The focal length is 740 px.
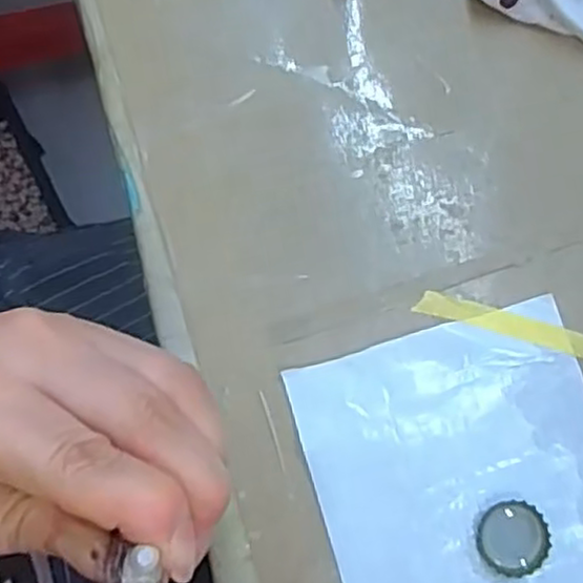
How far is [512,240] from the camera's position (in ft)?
1.029

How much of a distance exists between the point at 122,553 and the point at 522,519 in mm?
165

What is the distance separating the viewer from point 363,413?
1.019ft

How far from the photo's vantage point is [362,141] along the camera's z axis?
1.082ft

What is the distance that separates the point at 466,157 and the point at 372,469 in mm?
142

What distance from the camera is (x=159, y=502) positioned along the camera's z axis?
19.2cm

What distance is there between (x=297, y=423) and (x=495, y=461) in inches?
3.29

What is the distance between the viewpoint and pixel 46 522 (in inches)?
8.44

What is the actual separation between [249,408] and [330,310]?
53mm

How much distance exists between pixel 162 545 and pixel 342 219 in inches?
6.83

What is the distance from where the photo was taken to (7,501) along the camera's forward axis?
217mm

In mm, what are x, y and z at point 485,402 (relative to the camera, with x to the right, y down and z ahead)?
(83, 46, 305)

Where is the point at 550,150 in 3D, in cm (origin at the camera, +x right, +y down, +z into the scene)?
(11.8, -6.4, 31.7)

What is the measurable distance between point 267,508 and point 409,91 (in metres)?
0.192

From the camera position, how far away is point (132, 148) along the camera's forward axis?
345 mm

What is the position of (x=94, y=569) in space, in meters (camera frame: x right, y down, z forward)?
(-0.049, 0.071, 0.206)

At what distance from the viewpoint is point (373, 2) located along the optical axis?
0.342m

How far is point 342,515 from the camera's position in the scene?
0.309 meters
